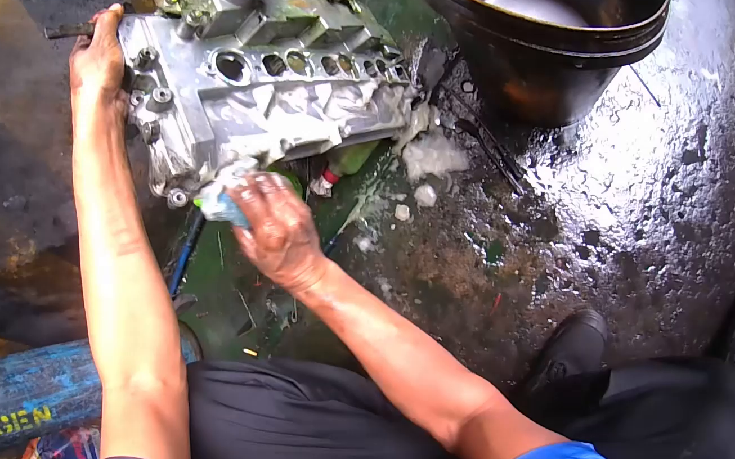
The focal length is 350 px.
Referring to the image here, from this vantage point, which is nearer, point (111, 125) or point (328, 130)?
point (111, 125)

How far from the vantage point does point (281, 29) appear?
35.6 cm

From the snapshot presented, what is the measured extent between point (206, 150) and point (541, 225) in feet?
1.731

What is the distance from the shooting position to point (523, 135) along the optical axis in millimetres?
561

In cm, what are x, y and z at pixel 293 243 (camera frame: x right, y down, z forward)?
(-7.0, 1.3, 32.6)

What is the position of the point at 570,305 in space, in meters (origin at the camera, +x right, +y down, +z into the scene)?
(0.368, 0.119, 0.533)

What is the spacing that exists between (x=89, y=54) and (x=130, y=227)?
0.572ft

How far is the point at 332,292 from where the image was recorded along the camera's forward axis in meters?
0.363

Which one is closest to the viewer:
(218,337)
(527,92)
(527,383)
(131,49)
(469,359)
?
(131,49)

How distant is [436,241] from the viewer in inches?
24.72

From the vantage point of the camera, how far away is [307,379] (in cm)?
41.8

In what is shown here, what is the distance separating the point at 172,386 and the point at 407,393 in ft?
0.776

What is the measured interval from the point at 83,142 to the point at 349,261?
55.1cm

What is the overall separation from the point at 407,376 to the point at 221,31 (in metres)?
0.412

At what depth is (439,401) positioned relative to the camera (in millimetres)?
325

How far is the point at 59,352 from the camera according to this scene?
0.515m

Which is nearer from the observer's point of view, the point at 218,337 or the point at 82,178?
the point at 82,178

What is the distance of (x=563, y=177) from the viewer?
53.5 centimetres

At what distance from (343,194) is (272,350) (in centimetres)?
42.0

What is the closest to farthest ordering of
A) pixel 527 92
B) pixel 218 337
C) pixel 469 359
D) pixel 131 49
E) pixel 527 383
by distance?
1. pixel 131 49
2. pixel 527 92
3. pixel 527 383
4. pixel 469 359
5. pixel 218 337

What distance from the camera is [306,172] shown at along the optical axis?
728 mm

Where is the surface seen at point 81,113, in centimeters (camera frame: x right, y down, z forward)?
(-23.6, -11.1, 21.2)

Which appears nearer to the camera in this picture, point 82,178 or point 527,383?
point 82,178
